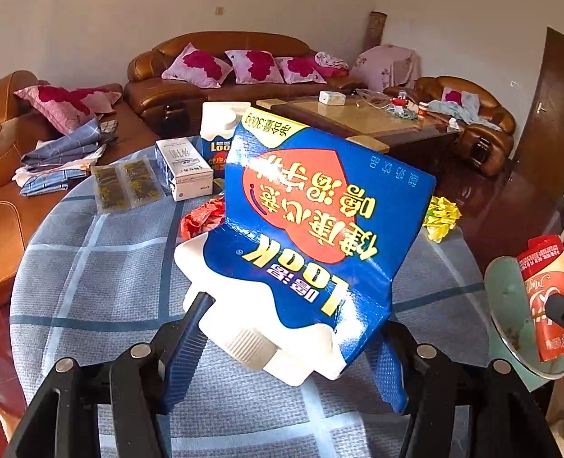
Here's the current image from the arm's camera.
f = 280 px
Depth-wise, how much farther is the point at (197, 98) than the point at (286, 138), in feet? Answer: 5.3 ft
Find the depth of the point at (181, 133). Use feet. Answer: 5.7 ft
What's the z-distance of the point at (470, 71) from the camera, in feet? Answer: 8.5 ft
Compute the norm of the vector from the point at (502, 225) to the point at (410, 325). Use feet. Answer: 6.6 ft
